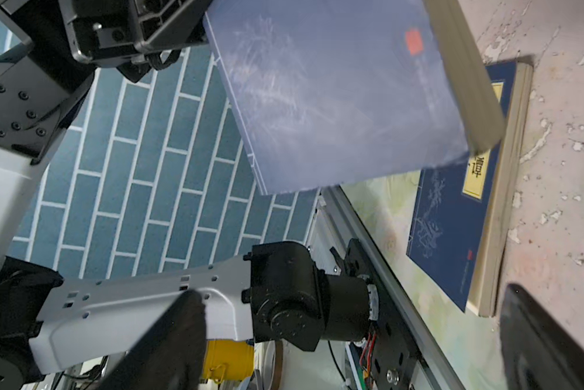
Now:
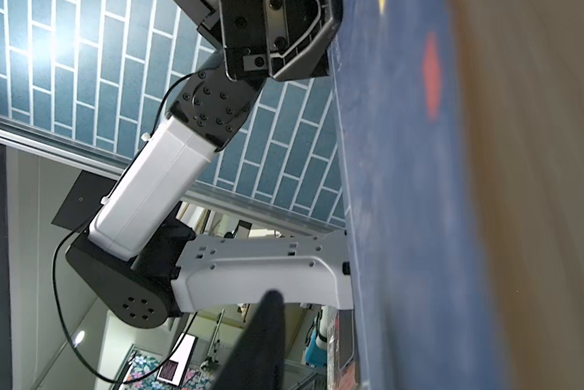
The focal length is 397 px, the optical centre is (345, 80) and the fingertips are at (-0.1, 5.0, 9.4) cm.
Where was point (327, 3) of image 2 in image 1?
out of view
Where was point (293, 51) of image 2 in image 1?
[174, 4]
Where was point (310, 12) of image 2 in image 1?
out of view
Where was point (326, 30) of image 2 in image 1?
out of view
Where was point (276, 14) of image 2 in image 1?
out of view
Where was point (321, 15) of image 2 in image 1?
out of view
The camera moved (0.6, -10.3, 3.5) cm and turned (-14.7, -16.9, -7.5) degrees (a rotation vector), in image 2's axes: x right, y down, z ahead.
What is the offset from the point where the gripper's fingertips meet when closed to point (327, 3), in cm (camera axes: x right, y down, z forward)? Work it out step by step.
Match in image 1: out of view, so can't triangulate
Depth by eye ≈ 17.0 cm
Right of the camera ≈ -0.7 cm
Down from the camera ≈ -3.1 cm
Offset = (right, down, depth) - fingertips = (-0.7, -3.1, 17.0) - (-0.1, 5.0, 9.4) = (-0.6, -8.1, 7.6) cm
Between the fingers? no
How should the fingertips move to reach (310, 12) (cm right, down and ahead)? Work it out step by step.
Match in image 1: out of view, so can't triangulate
Depth by eye ≈ 19.3 cm
Right of the camera ≈ -1.7 cm
Down from the camera ≈ -3.1 cm
Offset = (right, down, depth) - fingertips = (-1.7, -3.1, 19.3) - (-0.1, 5.0, 9.4) = (-1.6, -8.1, 9.9) cm
Between the fingers? no
